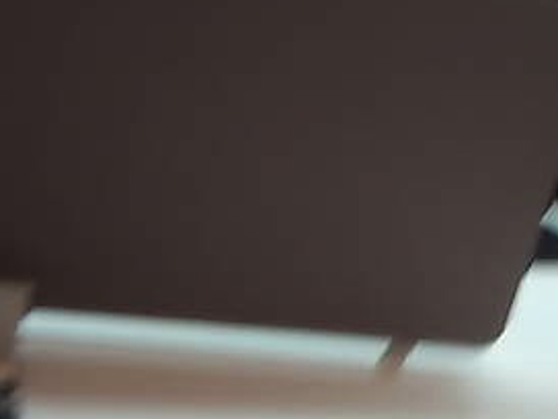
- Need depth of the surface at (x=483, y=296) from the camera. Give it in inches.
= 33.1
- Guess how far the surface at (x=130, y=319) is from the lens. Give it in inches.
= 29.9
- Find the distance between the surface at (x=158, y=177) and the camera. Give it in inches.
= 28.4
- What's the z-distance of the surface at (x=528, y=40) from the camera in inches?
= 29.7
- Estimate the distance between the camera and the surface at (x=275, y=192). Give it in inches.
= 29.5
